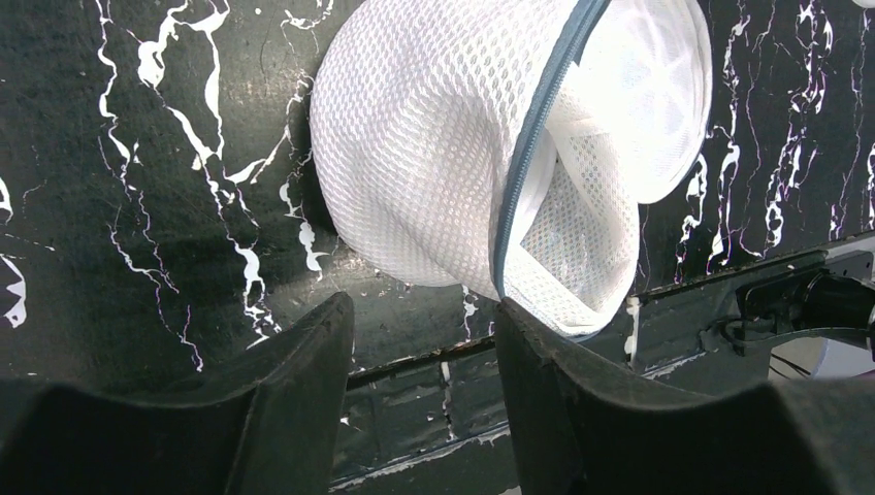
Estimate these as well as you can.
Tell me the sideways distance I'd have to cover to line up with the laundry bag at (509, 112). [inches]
I'd say 1.0 in right.
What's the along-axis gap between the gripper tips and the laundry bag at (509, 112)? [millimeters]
Something like 35 mm.
